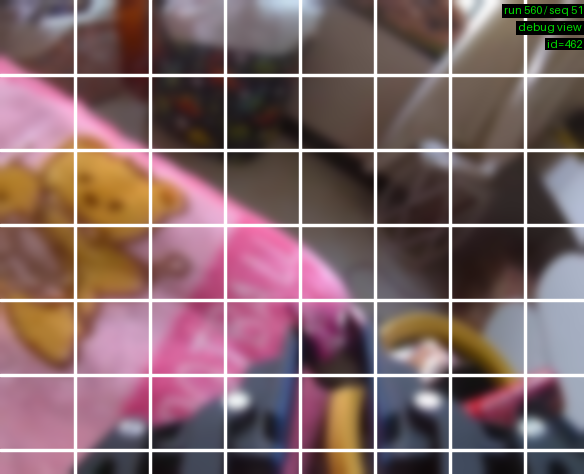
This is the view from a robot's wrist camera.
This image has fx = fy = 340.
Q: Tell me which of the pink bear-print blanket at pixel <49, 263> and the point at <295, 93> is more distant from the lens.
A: point at <295, 93>
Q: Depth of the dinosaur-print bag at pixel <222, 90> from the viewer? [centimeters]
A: 98.6
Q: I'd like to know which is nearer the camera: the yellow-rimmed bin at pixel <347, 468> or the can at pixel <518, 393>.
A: can
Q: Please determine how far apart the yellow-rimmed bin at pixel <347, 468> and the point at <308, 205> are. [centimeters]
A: 110.5
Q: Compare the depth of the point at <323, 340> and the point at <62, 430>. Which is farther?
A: point at <62, 430>
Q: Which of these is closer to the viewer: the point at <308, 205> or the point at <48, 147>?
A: point at <48, 147>
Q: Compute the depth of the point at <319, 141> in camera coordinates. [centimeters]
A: 146.0
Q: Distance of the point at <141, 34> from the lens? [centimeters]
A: 120.1
